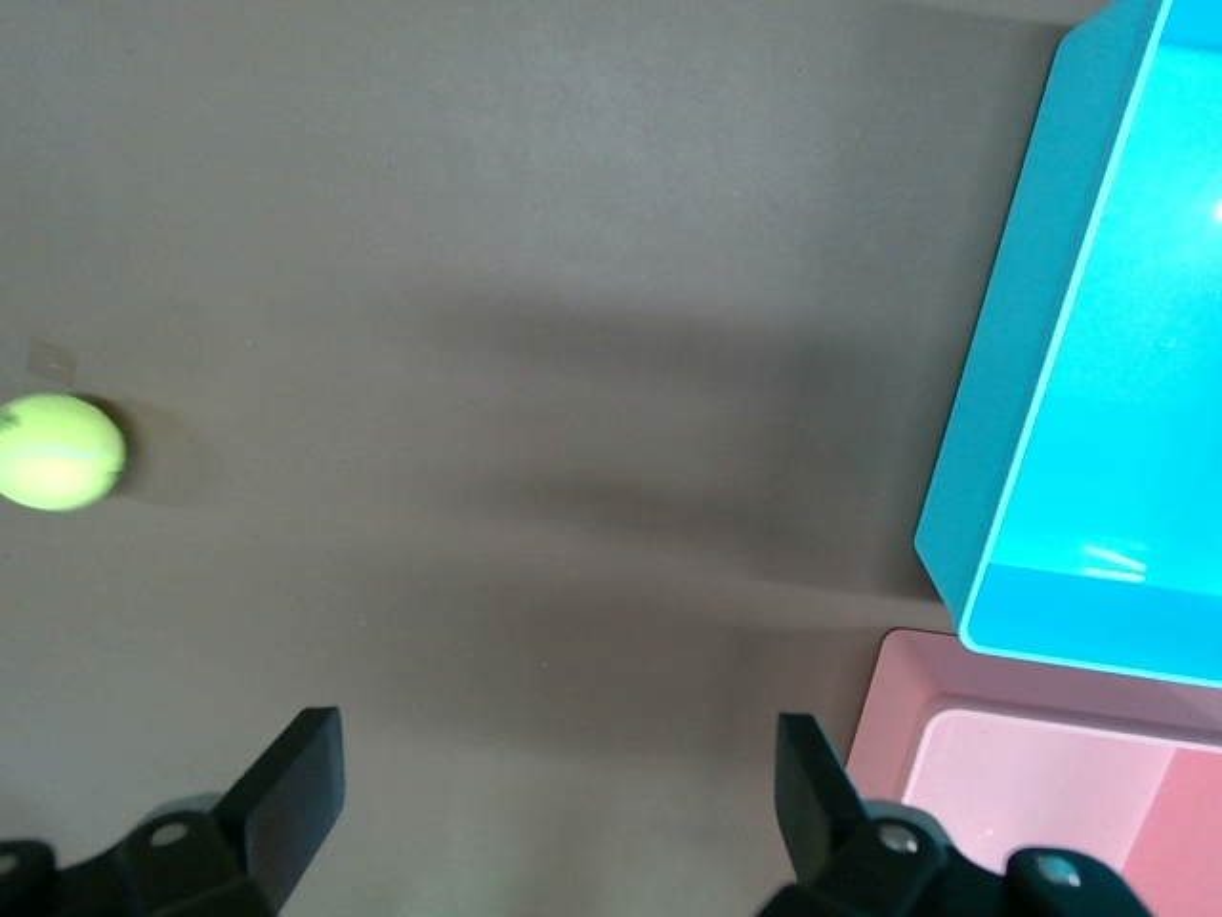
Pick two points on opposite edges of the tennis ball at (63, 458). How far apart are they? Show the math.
Physical size ~ 7.0 cm
Edges: (63, 394), (63, 511)
Size in pixels = 511 - 394 = 117 px
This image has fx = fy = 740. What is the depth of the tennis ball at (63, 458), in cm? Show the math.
Depth = focal length * physical size / size in pixels = 740 * 7.0 / 117 = 44.3 cm
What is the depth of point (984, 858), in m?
0.541
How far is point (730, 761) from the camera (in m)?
0.527
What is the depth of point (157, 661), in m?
0.518
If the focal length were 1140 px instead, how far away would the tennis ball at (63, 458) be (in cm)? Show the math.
Depth = focal length * physical size / size in pixels = 1140 * 7.0 / 117 = 68.2 cm
